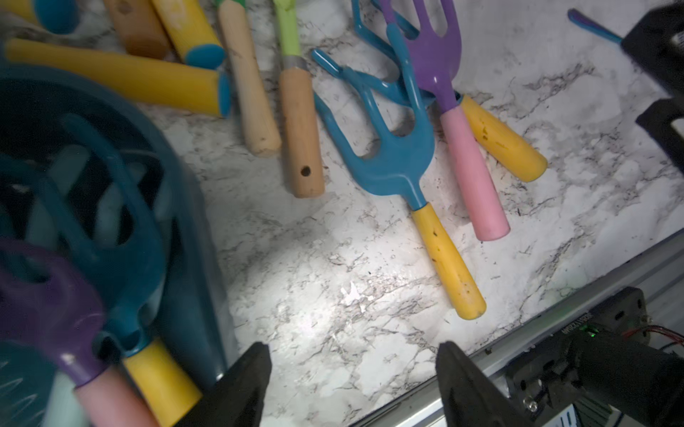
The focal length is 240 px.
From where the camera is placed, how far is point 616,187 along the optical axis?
26.8cm

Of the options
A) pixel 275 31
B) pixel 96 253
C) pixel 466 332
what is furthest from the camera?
pixel 466 332

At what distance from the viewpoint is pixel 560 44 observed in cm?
23.8

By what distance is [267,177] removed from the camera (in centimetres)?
17.3

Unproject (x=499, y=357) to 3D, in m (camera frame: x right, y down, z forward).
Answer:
(0.145, 0.126, 0.230)

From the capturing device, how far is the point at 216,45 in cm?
14.4

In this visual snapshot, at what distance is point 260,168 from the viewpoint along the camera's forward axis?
17.1 cm

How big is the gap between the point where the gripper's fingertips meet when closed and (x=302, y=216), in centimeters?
10.5

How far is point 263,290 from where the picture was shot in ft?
0.57

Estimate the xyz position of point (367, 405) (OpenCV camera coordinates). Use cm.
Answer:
(1.5, 14.7, 19.9)

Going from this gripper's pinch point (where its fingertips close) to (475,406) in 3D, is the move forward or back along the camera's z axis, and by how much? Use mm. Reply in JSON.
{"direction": "back", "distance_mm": 32}

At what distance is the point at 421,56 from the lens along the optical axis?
17.2 centimetres

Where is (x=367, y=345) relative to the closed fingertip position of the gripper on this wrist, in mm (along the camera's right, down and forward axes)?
(14, 48, 102)

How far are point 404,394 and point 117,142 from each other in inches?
10.58

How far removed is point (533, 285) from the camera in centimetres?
24.2

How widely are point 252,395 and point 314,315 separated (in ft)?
0.34

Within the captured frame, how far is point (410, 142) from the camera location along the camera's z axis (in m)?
0.18

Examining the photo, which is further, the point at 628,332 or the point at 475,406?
the point at 628,332

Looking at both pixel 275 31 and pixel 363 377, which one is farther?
pixel 363 377

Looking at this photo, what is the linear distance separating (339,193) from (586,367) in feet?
0.93

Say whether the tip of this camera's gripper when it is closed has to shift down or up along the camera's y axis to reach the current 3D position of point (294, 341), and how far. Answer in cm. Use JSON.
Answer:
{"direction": "down", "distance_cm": 3.8}

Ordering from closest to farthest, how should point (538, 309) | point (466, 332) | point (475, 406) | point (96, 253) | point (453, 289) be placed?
point (475, 406) < point (96, 253) < point (453, 289) < point (466, 332) < point (538, 309)

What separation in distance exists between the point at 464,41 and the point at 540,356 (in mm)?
287

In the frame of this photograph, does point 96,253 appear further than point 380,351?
No

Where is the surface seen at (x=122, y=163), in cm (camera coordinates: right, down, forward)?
(-12.7, -2.8, 13.4)

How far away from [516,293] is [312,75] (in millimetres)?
263

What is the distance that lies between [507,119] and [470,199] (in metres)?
0.10
